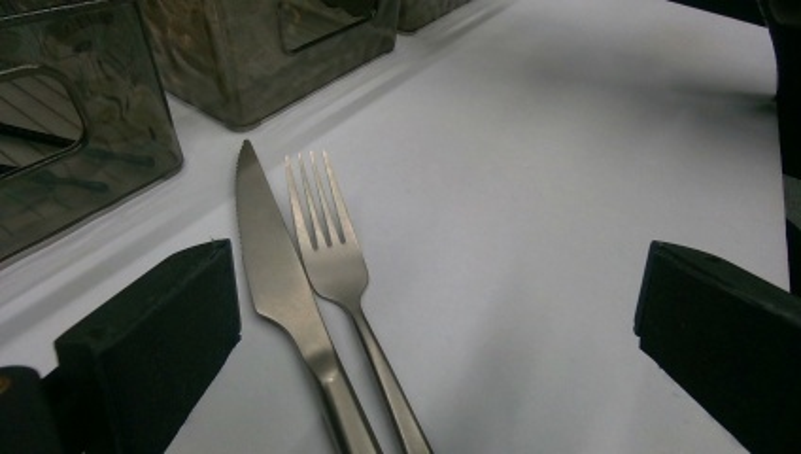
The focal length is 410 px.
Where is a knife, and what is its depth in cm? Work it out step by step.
Pixel: (282, 296)
Edge pixels: (265, 316), (312, 296)
Size in the image = √((312 − 265)² + (316 − 296)²) = 51 px
Real size ≈ 1.8 cm
Distance from the camera = focal length × real size / size in the image = 410 × 1.8 / 51 = 14.5 cm
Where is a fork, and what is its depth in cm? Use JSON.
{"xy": [331, 256], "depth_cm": 17.0}
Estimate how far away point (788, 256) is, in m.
0.210
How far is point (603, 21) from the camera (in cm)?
39.2
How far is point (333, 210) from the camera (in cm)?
19.1
